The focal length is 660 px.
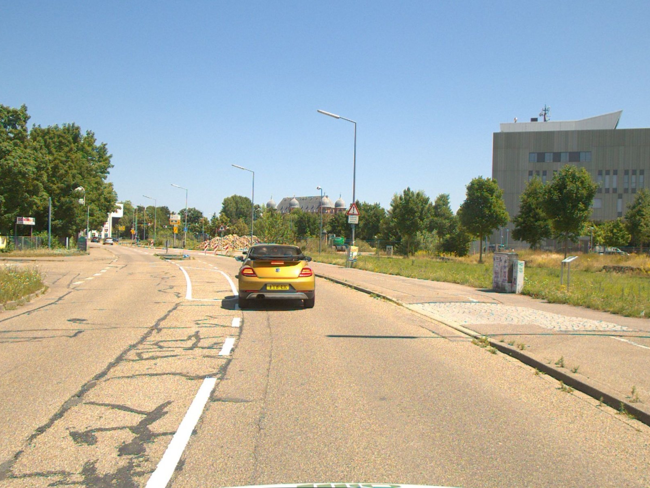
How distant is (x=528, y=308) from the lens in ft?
50.2

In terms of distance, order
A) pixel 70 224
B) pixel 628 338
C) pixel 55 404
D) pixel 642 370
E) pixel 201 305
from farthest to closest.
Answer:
pixel 70 224 > pixel 201 305 > pixel 628 338 > pixel 642 370 > pixel 55 404

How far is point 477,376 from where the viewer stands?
307 inches

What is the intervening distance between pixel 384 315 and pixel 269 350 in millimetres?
5235

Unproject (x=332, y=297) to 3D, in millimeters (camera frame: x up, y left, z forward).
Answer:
(-1437, -223, 18540)

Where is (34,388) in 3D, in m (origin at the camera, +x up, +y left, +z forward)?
(-1.49, 3.15, 7.07)

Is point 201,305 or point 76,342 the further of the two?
point 201,305

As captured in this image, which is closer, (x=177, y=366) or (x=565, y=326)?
(x=177, y=366)

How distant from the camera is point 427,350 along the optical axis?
954cm

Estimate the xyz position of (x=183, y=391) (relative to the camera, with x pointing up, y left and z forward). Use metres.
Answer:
(-1.46, 1.48, 6.82)

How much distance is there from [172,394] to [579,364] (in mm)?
4867

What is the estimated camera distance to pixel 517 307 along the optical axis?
613 inches

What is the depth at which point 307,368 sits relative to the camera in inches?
320

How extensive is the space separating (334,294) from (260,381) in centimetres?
1224

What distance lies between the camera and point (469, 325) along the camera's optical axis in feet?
40.1

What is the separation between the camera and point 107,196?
75.6m

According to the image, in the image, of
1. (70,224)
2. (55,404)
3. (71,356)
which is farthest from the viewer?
(70,224)

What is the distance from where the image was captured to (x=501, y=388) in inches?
279

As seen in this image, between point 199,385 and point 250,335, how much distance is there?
3.80 m

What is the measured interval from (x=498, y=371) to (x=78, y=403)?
487cm

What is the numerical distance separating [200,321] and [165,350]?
3.65 m

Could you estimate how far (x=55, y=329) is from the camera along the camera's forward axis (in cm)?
1169

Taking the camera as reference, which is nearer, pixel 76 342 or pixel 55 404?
pixel 55 404
